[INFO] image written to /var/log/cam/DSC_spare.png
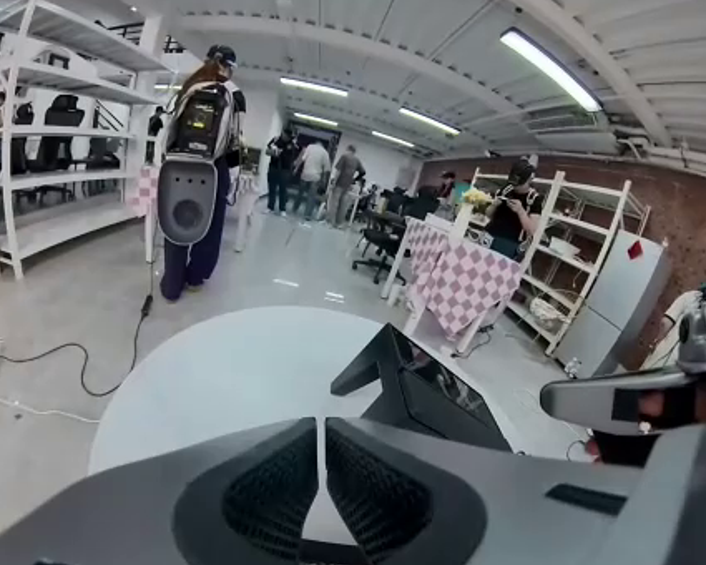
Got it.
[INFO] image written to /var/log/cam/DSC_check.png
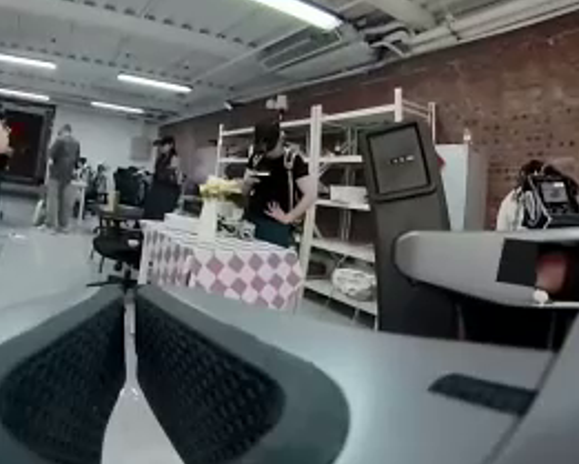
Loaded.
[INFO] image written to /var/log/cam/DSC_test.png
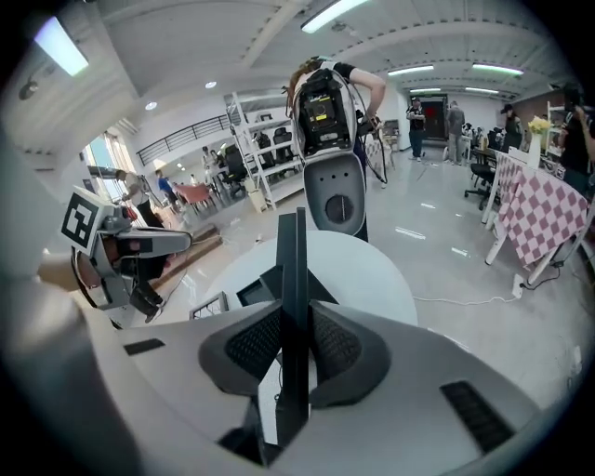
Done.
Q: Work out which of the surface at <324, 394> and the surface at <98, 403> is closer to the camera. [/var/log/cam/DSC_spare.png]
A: the surface at <324, 394>
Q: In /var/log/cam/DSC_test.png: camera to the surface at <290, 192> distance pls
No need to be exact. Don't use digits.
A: nine feet
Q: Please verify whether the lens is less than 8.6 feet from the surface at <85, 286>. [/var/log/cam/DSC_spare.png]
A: yes
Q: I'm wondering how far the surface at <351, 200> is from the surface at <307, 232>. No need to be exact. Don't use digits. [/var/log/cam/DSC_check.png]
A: two feet
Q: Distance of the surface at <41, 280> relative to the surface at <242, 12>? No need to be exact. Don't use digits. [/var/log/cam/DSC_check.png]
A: eleven feet
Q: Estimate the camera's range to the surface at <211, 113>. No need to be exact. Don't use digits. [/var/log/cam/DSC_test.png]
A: eighteen feet
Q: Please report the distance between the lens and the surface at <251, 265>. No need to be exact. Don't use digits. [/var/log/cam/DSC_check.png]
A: six feet
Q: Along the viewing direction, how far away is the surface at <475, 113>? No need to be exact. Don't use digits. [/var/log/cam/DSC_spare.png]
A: thirteen feet
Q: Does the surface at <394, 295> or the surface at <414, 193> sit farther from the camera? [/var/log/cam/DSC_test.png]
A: the surface at <414, 193>
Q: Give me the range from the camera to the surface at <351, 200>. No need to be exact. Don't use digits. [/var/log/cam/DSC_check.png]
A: eleven feet
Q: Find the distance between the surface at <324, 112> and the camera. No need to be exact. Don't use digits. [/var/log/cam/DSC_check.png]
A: fourteen feet
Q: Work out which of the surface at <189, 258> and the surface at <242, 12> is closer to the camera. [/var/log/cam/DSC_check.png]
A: the surface at <189, 258>
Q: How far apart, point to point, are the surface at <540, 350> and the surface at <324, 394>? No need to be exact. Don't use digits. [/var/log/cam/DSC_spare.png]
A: eleven feet
